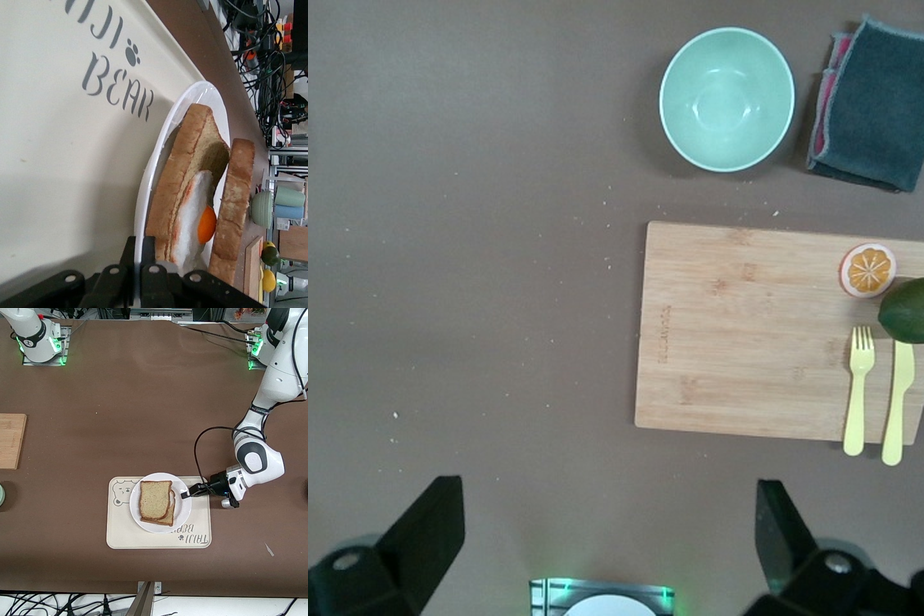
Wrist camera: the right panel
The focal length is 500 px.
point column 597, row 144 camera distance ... 19.9 inches.
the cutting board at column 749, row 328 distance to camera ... 20.9 inches.
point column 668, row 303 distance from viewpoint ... 21.0 inches.
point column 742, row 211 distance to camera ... 20.1 inches.
